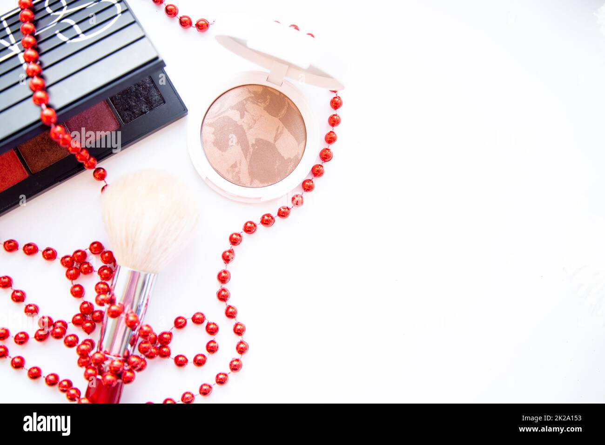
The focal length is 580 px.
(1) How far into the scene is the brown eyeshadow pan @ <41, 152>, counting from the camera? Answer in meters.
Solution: ~0.357 m
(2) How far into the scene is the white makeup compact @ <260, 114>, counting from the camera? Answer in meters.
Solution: ~0.370 m
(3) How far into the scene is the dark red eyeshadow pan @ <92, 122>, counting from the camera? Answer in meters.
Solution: ~0.358 m
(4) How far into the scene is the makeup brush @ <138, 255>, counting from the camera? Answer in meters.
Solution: ~0.325 m
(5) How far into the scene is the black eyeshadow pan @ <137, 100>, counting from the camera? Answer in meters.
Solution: ~0.364 m
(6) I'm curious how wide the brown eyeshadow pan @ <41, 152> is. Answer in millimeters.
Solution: ~28 mm
